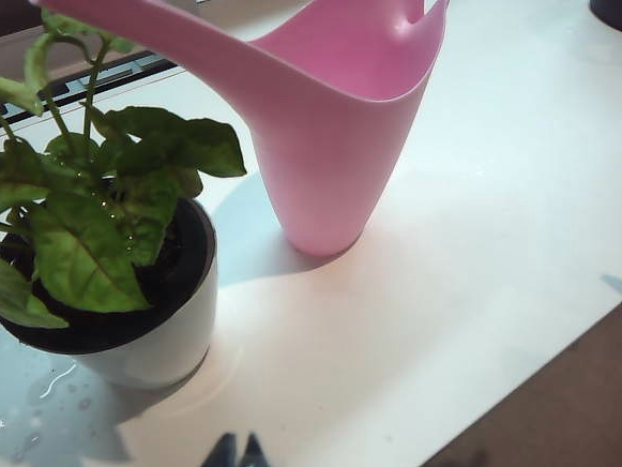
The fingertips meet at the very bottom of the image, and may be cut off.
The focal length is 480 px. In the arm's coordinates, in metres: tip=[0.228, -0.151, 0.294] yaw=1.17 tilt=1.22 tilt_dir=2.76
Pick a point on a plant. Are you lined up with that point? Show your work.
Plant: pixel (88, 204)
Where the gripper would land if lowered vertically: below the picture
Gap right in the picture: about -0.083 m
Gap up in the picture: about 0.124 m
Picture right, in the arm's axes = (cos(yaw), sin(yaw)) = (cos(1.17), sin(1.17)) = (0.390, 0.921)
Picture up, in the arm's axes = (-sin(yaw), cos(yaw)) = (-0.921, 0.390)
Move = gap right * picture right + gap up * picture up = -0.083 * (0.390, 0.921) + 0.124 * (-0.921, 0.390) = (-0.147, -0.028) m
Target = tip + move = (0.228, -0.151) + (-0.147, -0.028) = (0.081, -0.179) m
Length of the move = sqrt((-0.147)^2 + (-0.028)^2) = 0.150 m
Lined up (within 0.02 m)? 0.150 >= 0.02, so no
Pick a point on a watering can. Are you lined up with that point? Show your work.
Watering can: pixel (325, 90)
Where the gripper would land if lowered vertically: below the picture
Gap right in the picture: about 0.024 m
Gap up in the picture: about 0.215 m
Picture right, in the arm's axes = (cos(yaw), sin(yaw)) = (cos(1.17), sin(1.17)) = (0.390, 0.921)
Picture up, in the arm's axes = (-sin(yaw), cos(yaw)) = (-0.921, 0.390)
Move = gap right * picture right + gap up * picture up = 0.024 * (0.390, 0.921) + 0.215 * (-0.921, 0.390) = (-0.189, 0.106) m
Target = tip + move = (0.228, -0.151) + (-0.189, 0.106) = (0.039, -0.045) m
Length of the move = sqrt((-0.189)^2 + 0.106^2) = 0.217 m
Lined up (within 0.02 m)? 0.217 >= 0.02, so no
